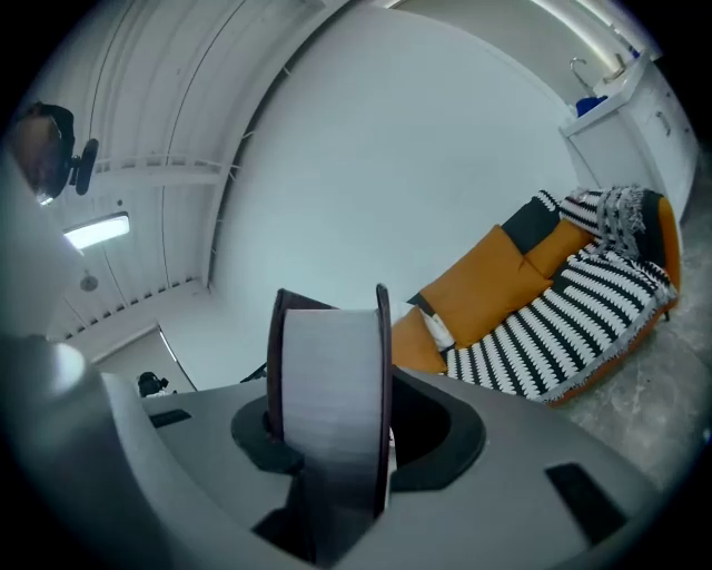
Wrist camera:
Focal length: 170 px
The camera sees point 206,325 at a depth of 1.92 meters.
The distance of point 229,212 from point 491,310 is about 2.43 meters.
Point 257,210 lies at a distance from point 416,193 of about 1.39 meters.
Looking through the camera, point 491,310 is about 0.60 meters away.
